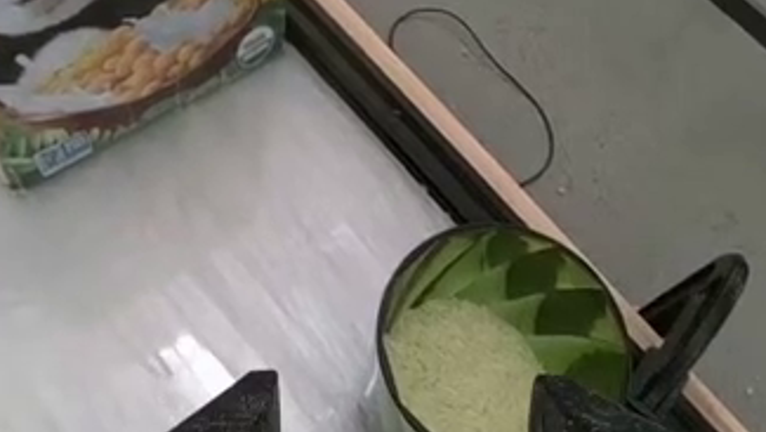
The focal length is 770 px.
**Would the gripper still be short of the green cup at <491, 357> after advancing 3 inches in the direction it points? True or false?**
true

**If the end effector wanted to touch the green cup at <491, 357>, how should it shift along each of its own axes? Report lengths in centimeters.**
right by 4.9 centimeters, down by 7.8 centimeters and forward by 17.4 centimeters

